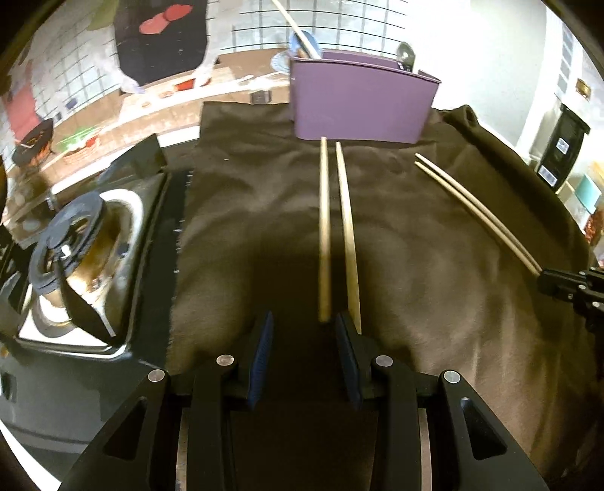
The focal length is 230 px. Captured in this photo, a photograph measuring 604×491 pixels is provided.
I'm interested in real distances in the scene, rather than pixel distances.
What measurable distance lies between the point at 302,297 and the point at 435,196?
0.170 meters

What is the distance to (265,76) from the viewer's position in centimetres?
28.6

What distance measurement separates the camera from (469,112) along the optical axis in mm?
275

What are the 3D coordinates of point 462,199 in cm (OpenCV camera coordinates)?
(16.7, -5.9, 19.8)

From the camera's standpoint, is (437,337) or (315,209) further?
(315,209)

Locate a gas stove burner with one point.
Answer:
(76, 242)

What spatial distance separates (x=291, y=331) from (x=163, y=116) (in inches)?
15.33

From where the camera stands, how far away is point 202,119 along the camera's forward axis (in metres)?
0.258

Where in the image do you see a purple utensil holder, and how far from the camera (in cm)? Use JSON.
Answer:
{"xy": [362, 106], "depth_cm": 22.3}

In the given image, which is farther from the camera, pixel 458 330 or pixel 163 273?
pixel 163 273

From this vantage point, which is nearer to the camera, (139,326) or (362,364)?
(362,364)

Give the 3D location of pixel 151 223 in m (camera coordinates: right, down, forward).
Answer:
(-0.131, -0.028, 0.169)

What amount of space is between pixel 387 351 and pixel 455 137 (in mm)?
361

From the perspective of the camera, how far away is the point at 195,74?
0.253 meters

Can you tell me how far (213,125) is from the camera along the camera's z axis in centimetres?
25.7

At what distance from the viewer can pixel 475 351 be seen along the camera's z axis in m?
0.111

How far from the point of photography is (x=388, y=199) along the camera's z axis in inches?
7.55

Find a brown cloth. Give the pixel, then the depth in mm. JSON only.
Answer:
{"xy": [245, 227], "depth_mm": 162}

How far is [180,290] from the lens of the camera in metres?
0.129

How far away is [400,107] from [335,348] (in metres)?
0.273
